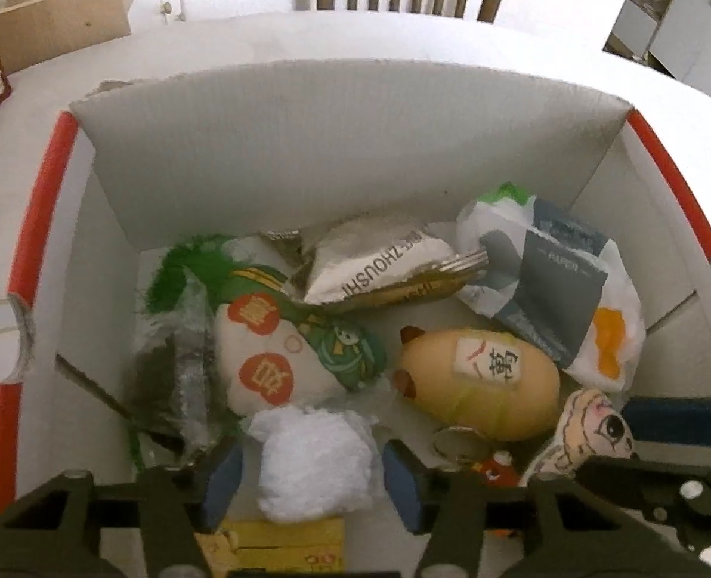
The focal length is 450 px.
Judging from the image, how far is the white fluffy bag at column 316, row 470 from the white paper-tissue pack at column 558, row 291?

About 5.3 inches

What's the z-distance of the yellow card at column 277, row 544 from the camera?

About 5.5 inches

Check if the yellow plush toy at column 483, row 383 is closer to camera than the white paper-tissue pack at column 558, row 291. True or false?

True

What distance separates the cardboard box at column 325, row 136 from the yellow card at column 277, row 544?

About 6.8 inches

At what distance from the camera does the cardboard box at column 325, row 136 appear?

About 7.7 inches

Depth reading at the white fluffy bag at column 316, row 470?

About 5.9 inches

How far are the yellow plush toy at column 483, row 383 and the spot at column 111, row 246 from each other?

About 7.0 inches

